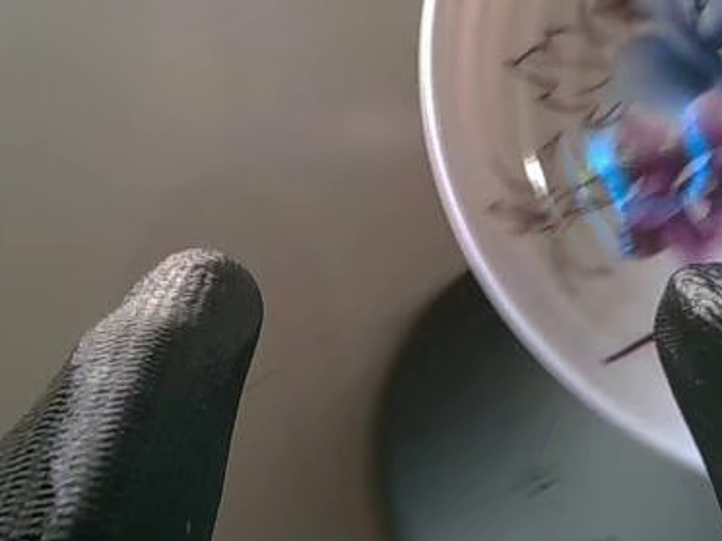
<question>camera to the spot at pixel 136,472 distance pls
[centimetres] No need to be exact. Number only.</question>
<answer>7</answer>
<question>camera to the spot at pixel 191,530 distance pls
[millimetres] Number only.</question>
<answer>80</answer>
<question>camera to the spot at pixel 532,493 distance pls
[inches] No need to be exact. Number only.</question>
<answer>13</answer>
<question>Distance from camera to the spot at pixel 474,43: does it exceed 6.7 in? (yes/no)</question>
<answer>yes</answer>
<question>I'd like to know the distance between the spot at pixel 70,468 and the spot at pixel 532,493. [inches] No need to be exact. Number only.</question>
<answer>12</answer>
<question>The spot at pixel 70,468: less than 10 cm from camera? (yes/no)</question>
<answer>yes</answer>
